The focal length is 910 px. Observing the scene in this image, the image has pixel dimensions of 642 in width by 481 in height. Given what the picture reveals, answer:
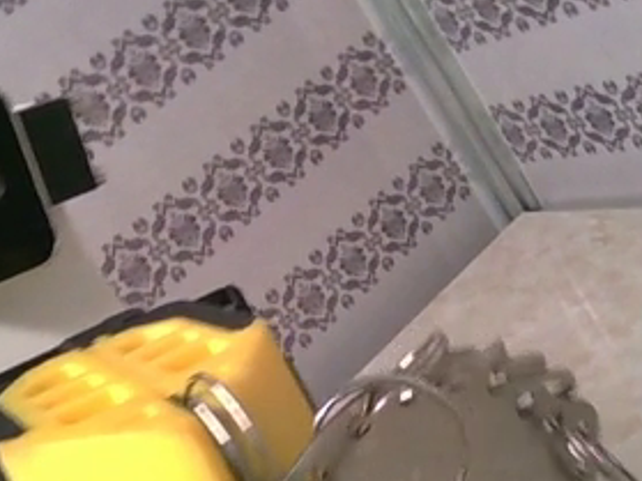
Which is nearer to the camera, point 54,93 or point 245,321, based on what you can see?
point 245,321

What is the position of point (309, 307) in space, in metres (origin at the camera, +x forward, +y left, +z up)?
(0.892, 0.012, -0.067)

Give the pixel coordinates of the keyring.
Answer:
[569, 447]

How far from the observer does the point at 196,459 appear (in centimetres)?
12.3

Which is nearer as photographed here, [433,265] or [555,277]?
[555,277]

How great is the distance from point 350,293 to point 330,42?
0.808ft

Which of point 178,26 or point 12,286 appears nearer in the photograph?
point 12,286

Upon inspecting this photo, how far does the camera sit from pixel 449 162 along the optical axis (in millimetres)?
966

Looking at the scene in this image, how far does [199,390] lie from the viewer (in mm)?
132

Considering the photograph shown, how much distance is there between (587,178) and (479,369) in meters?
0.800

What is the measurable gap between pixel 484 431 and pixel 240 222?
0.732 metres

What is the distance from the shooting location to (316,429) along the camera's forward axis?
0.436 feet

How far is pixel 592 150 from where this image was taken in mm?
864

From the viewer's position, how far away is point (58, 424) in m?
0.139

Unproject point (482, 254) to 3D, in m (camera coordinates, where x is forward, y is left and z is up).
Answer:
(0.921, -0.161, -0.015)

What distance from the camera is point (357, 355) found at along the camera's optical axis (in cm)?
90.0

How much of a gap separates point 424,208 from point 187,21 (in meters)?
0.305

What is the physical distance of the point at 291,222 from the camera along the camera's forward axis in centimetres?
88.2
